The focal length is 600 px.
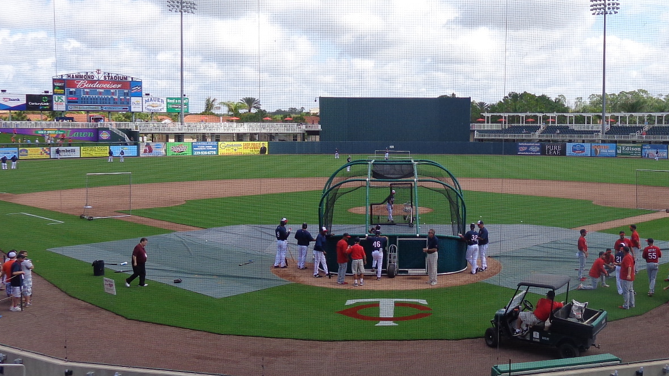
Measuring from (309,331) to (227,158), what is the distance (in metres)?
47.4

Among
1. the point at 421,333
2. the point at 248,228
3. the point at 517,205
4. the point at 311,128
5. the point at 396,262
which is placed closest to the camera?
the point at 421,333

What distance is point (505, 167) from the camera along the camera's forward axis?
4904cm

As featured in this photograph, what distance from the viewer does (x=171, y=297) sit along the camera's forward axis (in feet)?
49.6

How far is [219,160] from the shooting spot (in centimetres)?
5534

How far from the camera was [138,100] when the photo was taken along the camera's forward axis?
3221cm

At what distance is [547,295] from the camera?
35.9 ft

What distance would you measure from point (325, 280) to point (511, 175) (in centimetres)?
3101

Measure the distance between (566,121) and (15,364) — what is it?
44369 millimetres

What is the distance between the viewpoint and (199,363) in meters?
11.0

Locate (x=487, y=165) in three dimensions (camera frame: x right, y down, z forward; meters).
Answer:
(13.13, -1.92, 49.86)

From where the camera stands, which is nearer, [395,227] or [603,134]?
[395,227]

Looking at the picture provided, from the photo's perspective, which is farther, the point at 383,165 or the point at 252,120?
the point at 252,120

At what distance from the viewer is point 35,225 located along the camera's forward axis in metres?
25.8

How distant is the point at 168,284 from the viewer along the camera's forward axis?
16269 millimetres

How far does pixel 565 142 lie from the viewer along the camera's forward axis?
55.1 metres

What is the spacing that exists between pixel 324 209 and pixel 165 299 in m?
6.20

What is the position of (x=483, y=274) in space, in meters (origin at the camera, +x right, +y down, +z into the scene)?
(4.20, 2.45, 16.46)

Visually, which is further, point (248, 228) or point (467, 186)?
point (467, 186)

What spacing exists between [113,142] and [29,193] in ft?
82.3

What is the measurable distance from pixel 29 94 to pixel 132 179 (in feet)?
75.8

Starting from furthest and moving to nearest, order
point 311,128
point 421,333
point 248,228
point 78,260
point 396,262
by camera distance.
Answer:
1. point 311,128
2. point 248,228
3. point 78,260
4. point 396,262
5. point 421,333

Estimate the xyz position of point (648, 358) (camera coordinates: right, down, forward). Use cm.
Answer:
(553, 303, 999)
